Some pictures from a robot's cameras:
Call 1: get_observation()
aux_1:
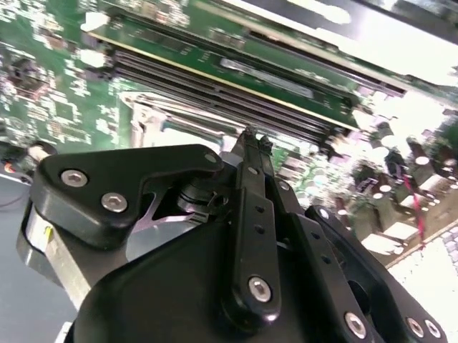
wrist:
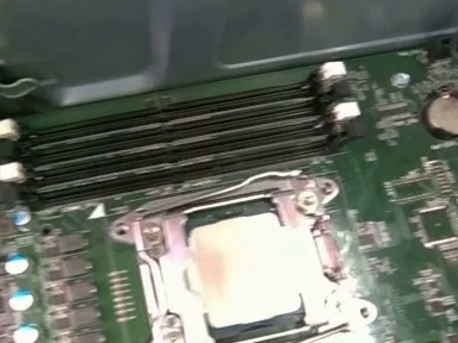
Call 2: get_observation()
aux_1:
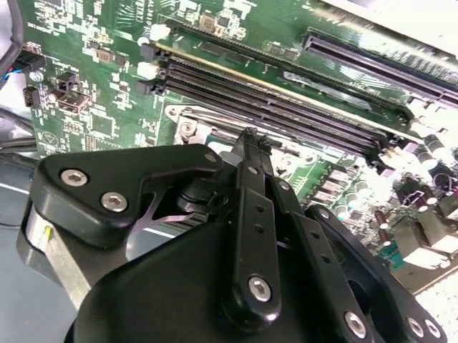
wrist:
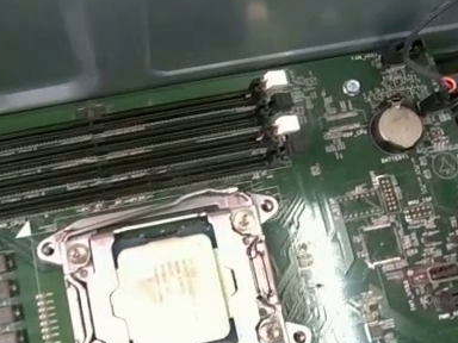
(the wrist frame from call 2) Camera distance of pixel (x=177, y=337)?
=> about 7.1 inches
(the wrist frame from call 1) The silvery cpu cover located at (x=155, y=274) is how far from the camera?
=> about 7.6 inches
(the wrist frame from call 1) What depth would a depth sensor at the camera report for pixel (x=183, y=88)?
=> about 9.0 inches
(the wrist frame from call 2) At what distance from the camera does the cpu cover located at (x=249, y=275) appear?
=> about 7.6 inches
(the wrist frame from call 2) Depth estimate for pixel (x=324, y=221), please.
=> about 8.3 inches
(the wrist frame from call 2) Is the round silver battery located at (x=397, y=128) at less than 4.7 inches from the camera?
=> no
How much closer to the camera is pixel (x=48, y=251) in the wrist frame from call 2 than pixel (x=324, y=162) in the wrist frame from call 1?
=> 1.5 inches
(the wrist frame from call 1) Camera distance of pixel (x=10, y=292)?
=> about 7.3 inches
